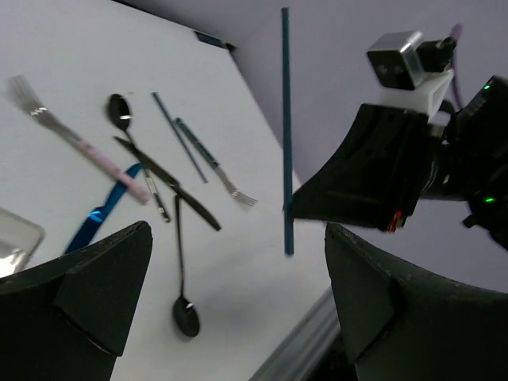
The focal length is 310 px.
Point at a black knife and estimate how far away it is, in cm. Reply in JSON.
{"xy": [145, 160], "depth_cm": 47.4}
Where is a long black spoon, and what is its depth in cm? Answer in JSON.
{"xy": [186, 317], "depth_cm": 38.5}
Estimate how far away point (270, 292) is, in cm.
54.2
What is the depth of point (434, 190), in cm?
28.1
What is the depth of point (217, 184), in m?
0.571
